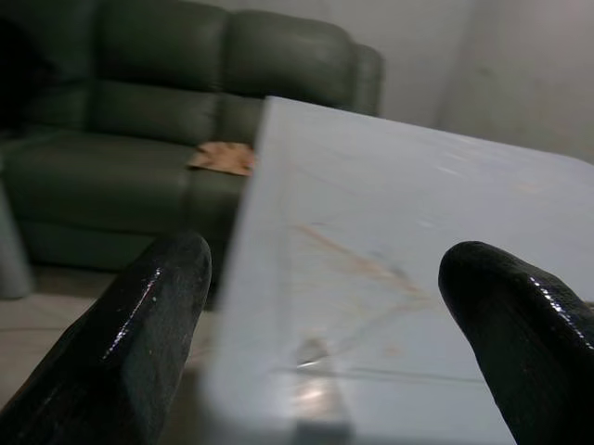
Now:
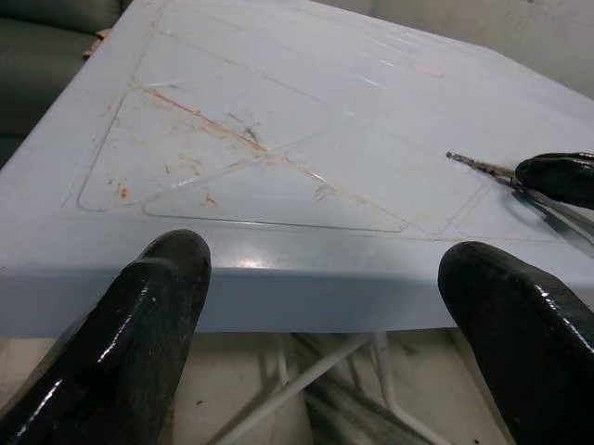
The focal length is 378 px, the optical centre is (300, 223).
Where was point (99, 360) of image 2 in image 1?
on the gripper
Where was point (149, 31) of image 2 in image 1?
[282, 166]
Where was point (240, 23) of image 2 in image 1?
[347, 151]
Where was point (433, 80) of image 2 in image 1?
[534, 200]
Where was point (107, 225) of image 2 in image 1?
[320, 377]
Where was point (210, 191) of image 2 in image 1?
[388, 339]
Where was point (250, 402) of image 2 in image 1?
out of view
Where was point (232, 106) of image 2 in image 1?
[373, 242]
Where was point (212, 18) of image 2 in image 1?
[323, 147]
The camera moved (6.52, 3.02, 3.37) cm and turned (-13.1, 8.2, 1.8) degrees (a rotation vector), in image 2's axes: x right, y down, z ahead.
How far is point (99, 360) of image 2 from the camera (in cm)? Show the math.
Match in image 1: it moves with the camera, so can't triangulate
Depth ≈ 5.6 cm
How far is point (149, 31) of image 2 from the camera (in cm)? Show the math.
Match in image 1: (282, 166)
Lens distortion: small
Corrected for the turn = (282, 166) rotated by (13.1, -8.2, -1.8) degrees = (220, 72)
Disparity in x = 220 - 149 = 71 px
Pixels from centre = 220 - 300 = -80 px
Depth = (focal length * move right - pixels from centre * move ahead) / disparity = (378 * 6.52 - (-80) * 3.37) / 71 = (2464.56 - (-269.6)) / 71 = 2734.16 / 71 = 38.5 cm
